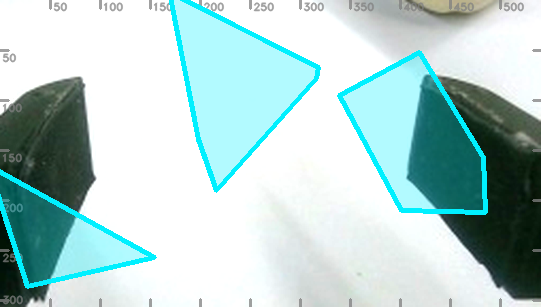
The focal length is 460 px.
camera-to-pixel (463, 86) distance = 9.8 centimeters
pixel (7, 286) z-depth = 7.1 centimeters
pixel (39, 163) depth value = 7.4 centimeters
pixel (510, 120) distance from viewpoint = 8.5 centimeters
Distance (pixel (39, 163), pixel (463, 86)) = 8.2 centimeters
